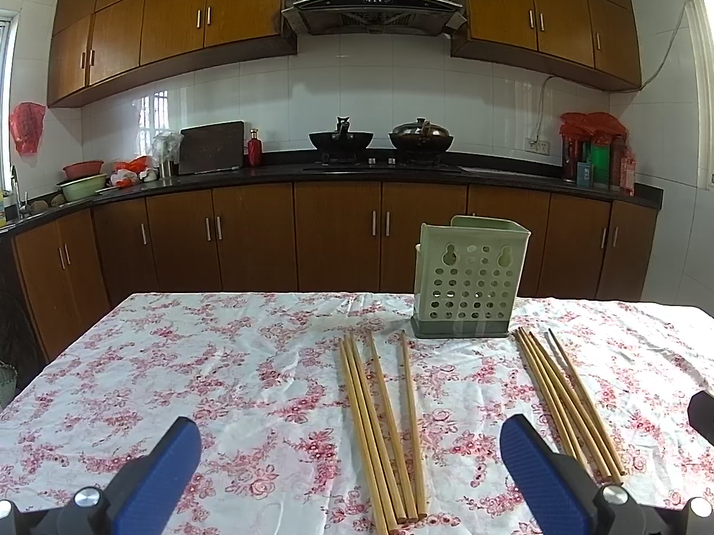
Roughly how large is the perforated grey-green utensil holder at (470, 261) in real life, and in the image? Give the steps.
Real span: about 15.6 cm
Opposite edges: (466, 337), (474, 216)
Span in pixels = sqrt((474 - 466)^2 + (337 - 216)^2) = 121 px
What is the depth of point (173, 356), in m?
0.400
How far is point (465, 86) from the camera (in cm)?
169.7
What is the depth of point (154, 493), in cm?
7.8
